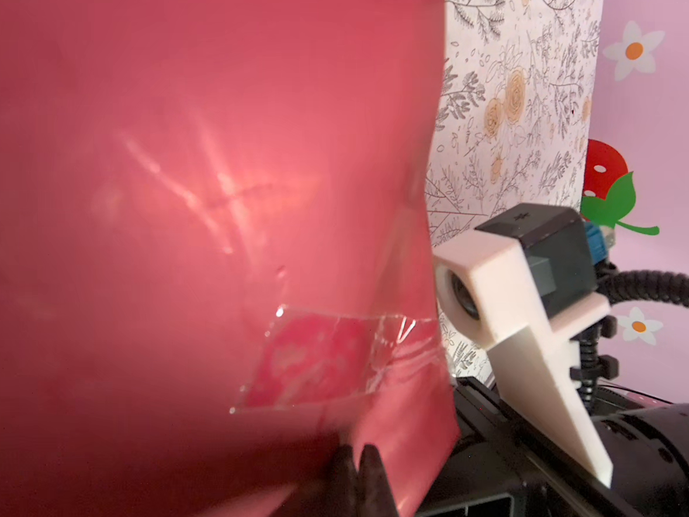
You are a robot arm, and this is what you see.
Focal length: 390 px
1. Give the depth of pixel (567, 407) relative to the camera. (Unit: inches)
Looks like 5in.
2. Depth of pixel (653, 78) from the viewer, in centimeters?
The camera is 47cm from pixel (653, 78).
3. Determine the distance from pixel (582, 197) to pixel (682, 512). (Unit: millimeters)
Around 528mm.
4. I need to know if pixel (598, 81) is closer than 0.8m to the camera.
yes
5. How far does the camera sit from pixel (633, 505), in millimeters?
It's about 145mm away.
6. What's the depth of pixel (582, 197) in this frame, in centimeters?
The depth is 59cm.
